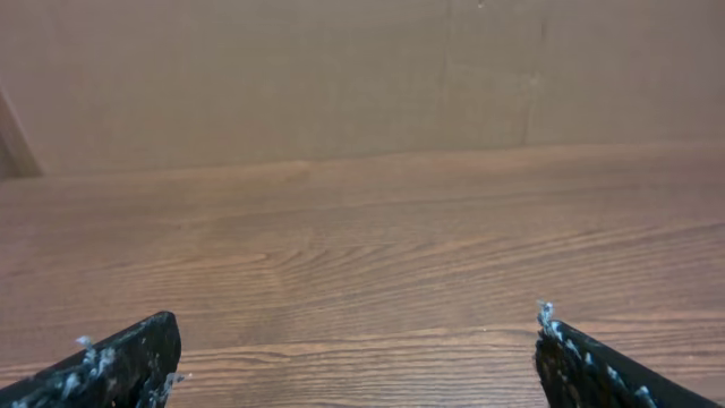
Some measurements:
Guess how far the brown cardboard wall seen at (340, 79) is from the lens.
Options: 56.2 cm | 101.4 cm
56.2 cm

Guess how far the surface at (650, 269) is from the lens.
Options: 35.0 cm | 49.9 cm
35.0 cm

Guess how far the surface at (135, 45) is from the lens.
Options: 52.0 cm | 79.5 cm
52.0 cm

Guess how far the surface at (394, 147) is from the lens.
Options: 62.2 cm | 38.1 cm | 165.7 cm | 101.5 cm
62.2 cm

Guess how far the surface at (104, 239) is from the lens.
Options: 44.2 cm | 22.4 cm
44.2 cm

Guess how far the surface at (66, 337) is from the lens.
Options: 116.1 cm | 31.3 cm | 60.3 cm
31.3 cm

